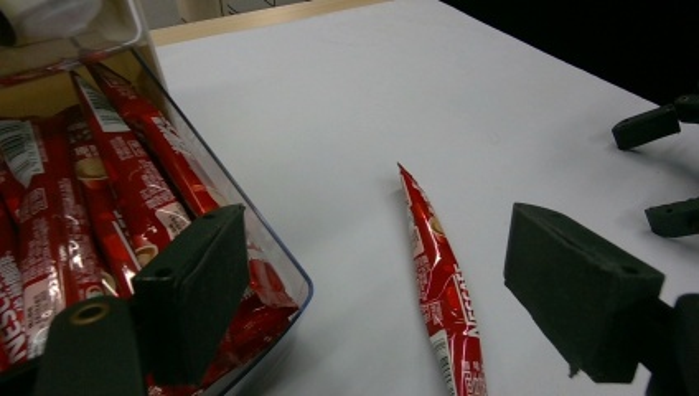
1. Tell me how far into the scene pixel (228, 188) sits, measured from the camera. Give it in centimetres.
About 13.7 centimetres.
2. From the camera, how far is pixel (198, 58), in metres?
Roughly 0.335 metres.
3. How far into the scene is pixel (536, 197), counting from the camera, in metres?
Somewhere near 0.246 metres.
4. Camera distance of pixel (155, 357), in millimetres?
Pixel (155, 357) sits about 65 millimetres away.
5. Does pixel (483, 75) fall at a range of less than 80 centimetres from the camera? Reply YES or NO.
YES.
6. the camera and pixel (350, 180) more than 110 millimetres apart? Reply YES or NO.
YES.
